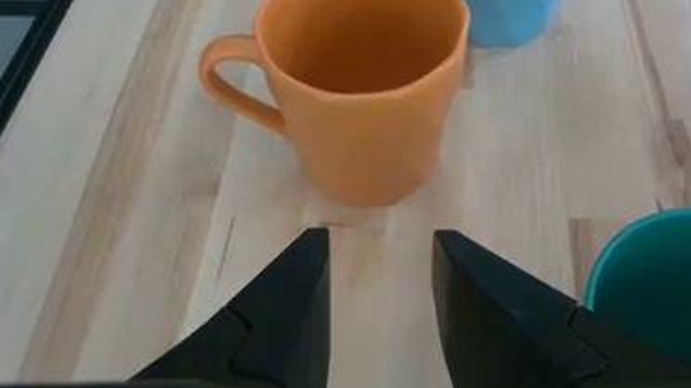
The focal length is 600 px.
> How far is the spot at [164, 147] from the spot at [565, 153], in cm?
approx. 21.7 centimetres
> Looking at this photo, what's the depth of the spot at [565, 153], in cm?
approx. 31.3 centimetres
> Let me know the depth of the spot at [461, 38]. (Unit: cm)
approx. 22.9 centimetres
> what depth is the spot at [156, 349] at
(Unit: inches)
approx. 10.9 inches
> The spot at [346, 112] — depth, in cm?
approx. 22.9 centimetres
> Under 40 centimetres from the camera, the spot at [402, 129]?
yep
